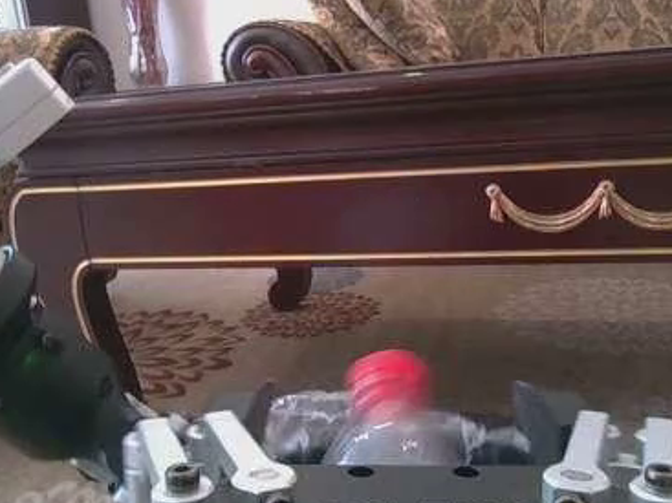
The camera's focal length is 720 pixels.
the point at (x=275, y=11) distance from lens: 2.87m
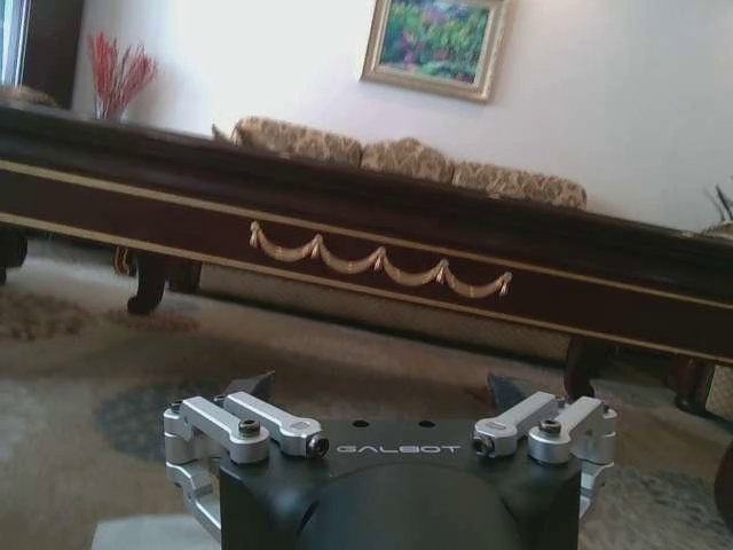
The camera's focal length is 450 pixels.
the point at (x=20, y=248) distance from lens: 1.56m
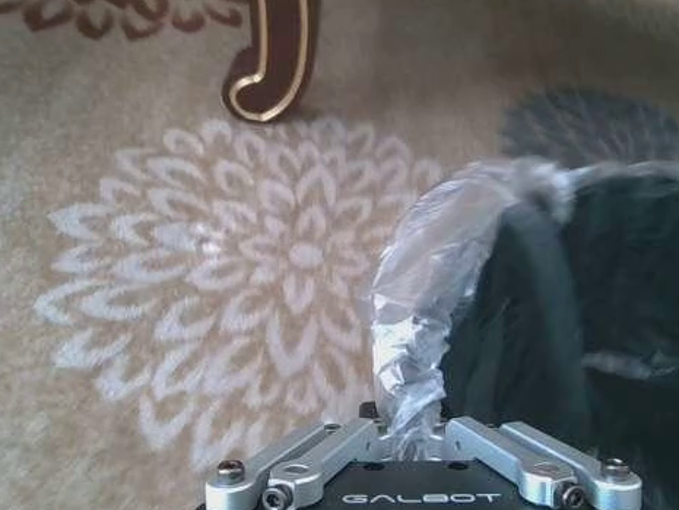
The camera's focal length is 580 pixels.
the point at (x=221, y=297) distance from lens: 0.52m
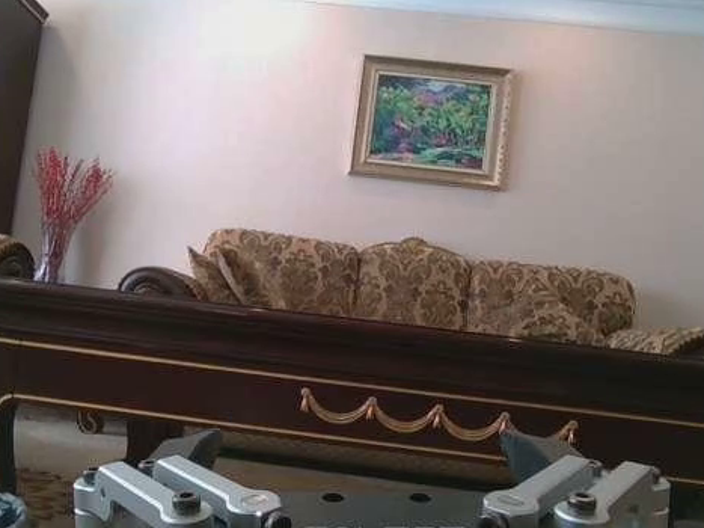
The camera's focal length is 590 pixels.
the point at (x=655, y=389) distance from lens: 0.96m
